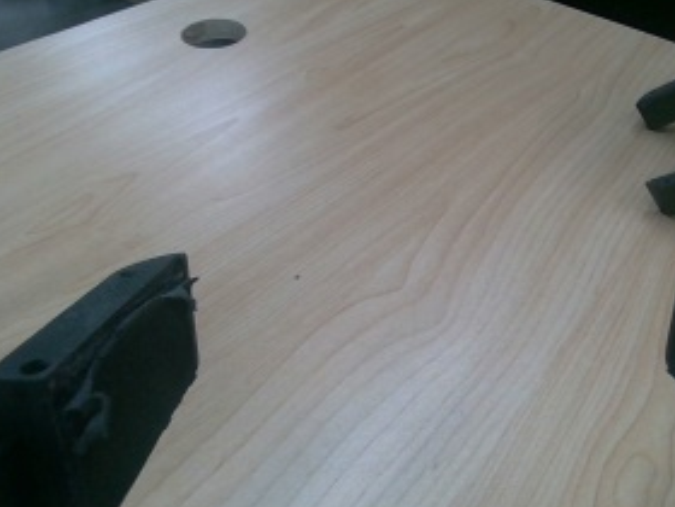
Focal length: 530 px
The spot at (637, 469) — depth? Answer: 18.5 cm.
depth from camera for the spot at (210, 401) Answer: 20.7 cm.
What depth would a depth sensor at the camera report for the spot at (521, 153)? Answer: 30.8 cm.
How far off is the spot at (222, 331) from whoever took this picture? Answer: 22.9 cm.
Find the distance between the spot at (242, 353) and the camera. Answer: 22.1 cm.
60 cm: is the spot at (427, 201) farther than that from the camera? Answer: No.
